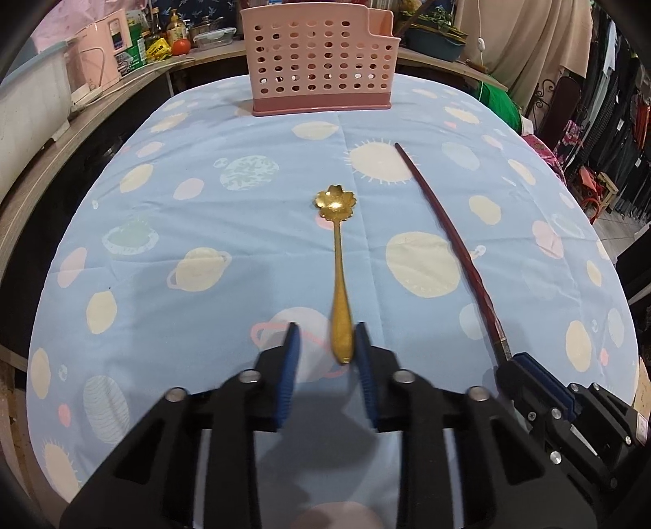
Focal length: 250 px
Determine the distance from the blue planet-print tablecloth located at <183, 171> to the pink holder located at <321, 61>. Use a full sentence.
The blue planet-print tablecloth located at <183, 171> and the pink holder located at <321, 61> are 19.5 cm apart.
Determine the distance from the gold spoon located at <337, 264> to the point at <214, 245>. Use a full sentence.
The gold spoon located at <337, 264> and the point at <214, 245> are 8.4 cm apart.
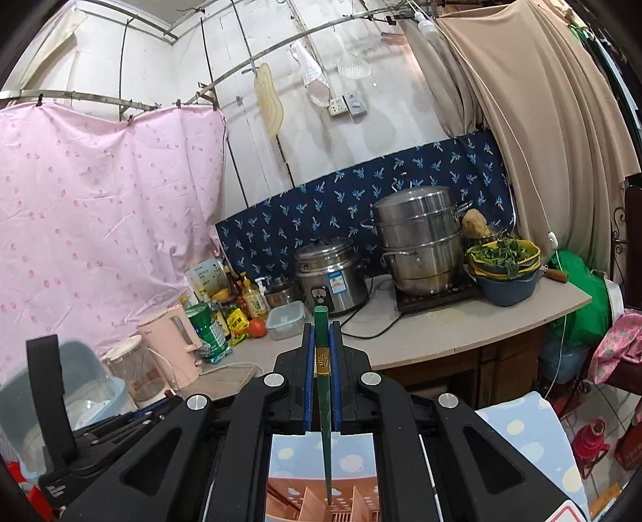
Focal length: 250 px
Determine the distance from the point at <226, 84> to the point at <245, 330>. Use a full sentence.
The point at <226, 84> and the point at <245, 330> are 135.1 cm apart.
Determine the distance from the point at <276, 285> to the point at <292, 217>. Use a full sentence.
The point at <276, 285> and the point at <292, 217> are 33.0 cm apart.
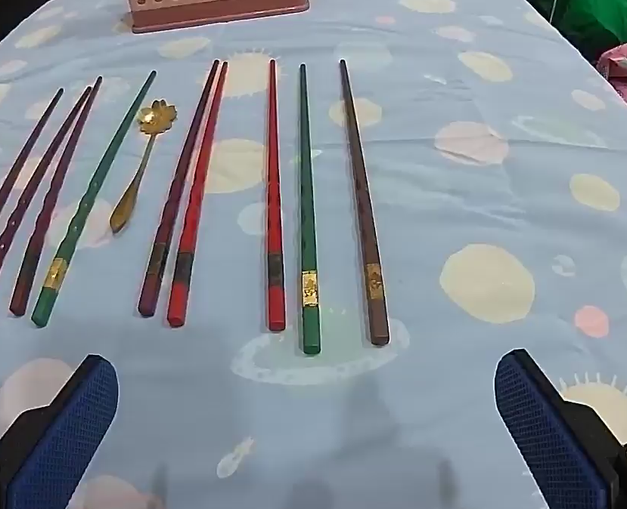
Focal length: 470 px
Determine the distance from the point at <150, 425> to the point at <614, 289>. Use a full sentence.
The point at <150, 425> and the point at <614, 289> are 23.0 cm apart.
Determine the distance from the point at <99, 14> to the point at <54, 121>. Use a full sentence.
The point at <99, 14> and the point at <54, 121> are 24.8 cm apart.
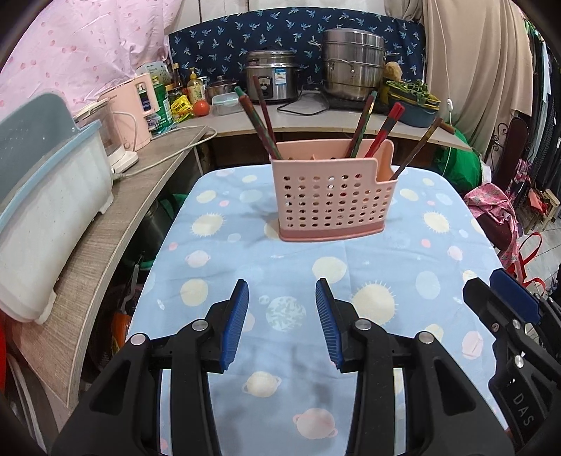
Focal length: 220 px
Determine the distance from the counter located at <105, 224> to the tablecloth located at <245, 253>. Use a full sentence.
The counter located at <105, 224> and the tablecloth located at <245, 253> are 29.2 cm apart.
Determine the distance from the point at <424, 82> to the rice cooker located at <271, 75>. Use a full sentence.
The point at <424, 82> and the rice cooker located at <271, 75> are 85.4 cm apart.
